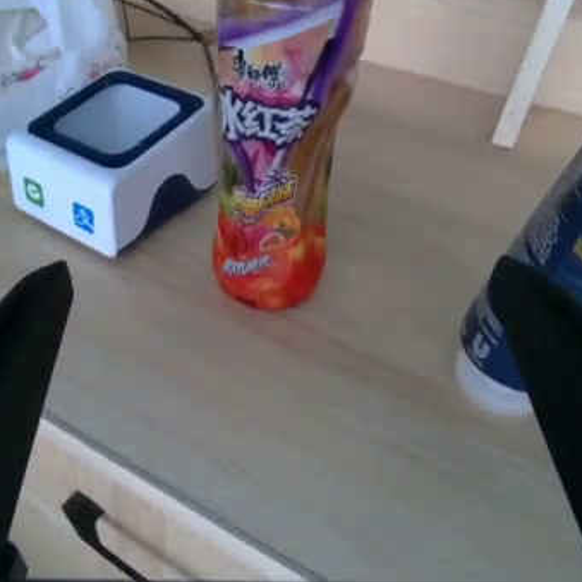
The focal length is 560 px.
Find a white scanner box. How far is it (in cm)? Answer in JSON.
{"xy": [114, 157], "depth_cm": 33.3}
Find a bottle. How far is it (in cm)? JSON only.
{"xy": [292, 33], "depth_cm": 21.3}
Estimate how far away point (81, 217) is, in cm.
34.4
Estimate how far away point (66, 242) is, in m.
0.366
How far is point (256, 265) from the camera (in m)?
0.304
